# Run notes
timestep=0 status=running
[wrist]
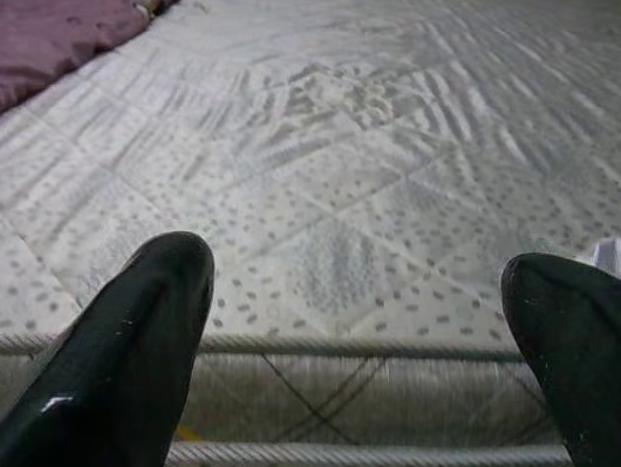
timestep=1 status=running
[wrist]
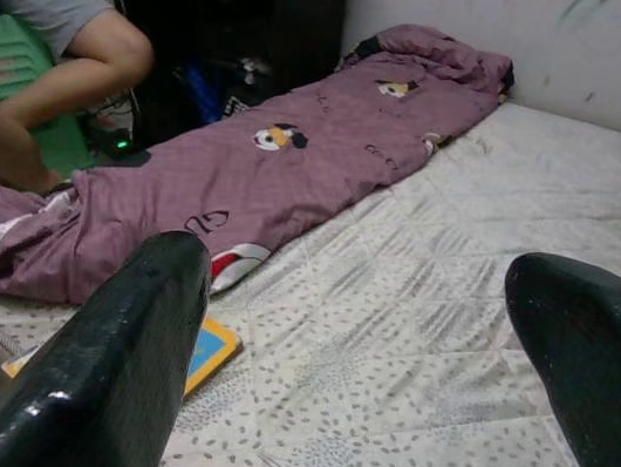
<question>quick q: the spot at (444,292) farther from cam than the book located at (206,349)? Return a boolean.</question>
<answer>true</answer>
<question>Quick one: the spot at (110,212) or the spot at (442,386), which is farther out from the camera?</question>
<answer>the spot at (110,212)</answer>
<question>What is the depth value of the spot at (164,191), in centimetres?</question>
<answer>about 76.3 centimetres</answer>
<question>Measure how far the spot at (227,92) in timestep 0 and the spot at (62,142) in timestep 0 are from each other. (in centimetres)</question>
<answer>about 21.3 centimetres</answer>
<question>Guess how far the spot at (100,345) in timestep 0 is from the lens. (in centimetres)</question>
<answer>about 6.3 centimetres</answer>
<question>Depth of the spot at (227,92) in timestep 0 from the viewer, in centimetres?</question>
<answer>about 63.7 centimetres</answer>
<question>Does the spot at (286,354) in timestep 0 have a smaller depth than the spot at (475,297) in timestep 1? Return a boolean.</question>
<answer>true</answer>
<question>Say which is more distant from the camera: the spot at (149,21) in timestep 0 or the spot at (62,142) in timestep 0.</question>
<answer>the spot at (149,21) in timestep 0</answer>
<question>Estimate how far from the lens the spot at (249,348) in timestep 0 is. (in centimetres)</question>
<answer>about 29.5 centimetres</answer>
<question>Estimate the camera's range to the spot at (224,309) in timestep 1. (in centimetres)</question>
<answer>about 60.1 centimetres</answer>
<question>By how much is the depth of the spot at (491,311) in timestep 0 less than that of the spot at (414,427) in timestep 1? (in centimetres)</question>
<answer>16.3 centimetres</answer>
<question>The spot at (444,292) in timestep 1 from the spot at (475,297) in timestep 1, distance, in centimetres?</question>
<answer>about 4.2 centimetres</answer>
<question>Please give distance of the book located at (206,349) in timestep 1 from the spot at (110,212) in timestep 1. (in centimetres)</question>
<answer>about 22.9 centimetres</answer>
